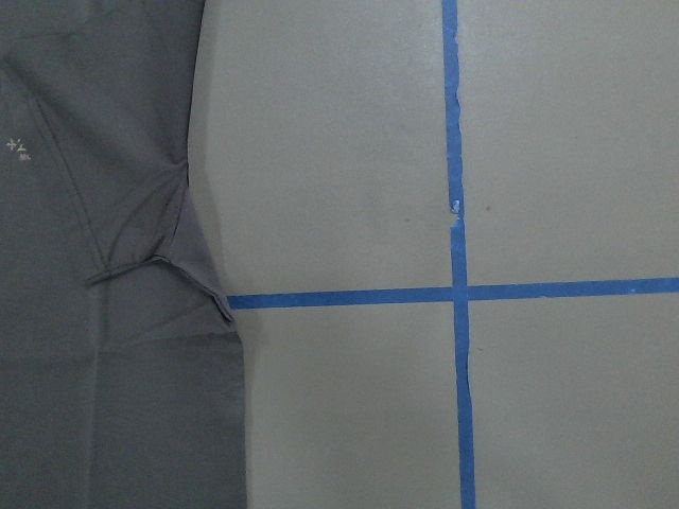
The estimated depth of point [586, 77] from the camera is 32.9 cm.
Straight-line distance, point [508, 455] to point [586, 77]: 26.0 cm.
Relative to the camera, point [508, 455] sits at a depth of 33.2 cm.
